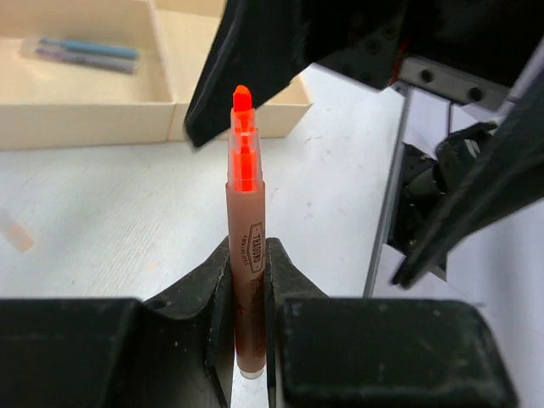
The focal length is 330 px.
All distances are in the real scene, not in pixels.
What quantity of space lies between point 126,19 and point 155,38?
5.7 cm

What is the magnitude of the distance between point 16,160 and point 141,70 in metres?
0.179

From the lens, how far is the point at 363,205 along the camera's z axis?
0.476m

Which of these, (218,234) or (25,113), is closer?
(25,113)

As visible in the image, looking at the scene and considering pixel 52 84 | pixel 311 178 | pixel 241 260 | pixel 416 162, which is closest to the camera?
pixel 241 260

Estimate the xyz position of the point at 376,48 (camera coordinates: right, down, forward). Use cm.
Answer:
(4.6, -6.5, 13.7)

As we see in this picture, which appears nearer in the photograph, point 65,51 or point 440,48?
point 440,48

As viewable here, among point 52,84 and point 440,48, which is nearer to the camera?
point 440,48

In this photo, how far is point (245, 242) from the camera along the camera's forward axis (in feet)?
0.319

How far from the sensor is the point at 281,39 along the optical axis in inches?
5.32

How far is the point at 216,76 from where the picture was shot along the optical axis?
0.390 ft

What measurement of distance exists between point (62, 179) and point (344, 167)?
14.16 inches

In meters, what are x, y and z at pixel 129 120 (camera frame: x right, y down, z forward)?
(-0.138, -0.088, 0.337)

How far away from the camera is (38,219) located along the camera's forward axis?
0.310 meters

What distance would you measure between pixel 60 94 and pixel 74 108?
0.304 ft

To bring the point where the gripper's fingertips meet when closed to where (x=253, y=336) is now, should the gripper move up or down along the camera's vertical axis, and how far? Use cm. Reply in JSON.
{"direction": "down", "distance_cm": 2.7}

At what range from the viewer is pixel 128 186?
0.356 meters

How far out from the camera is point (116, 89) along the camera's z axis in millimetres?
393

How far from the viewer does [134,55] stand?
0.413m

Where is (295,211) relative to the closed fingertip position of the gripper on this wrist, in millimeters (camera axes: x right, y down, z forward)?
(43, -12, 277)

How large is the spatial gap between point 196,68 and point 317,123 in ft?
0.629

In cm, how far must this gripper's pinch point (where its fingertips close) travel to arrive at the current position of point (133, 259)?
22.1

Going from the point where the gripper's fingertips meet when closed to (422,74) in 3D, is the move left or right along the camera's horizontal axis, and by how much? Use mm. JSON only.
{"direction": "right", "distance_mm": 70}

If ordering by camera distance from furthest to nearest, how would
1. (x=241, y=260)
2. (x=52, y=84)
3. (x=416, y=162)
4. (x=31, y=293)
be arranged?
1. (x=416, y=162)
2. (x=52, y=84)
3. (x=31, y=293)
4. (x=241, y=260)

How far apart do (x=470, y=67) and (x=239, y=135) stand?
4.16 inches

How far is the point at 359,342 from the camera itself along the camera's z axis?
0.104 ft

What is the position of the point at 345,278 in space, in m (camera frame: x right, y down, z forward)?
(0.100, 0.089, 0.415)
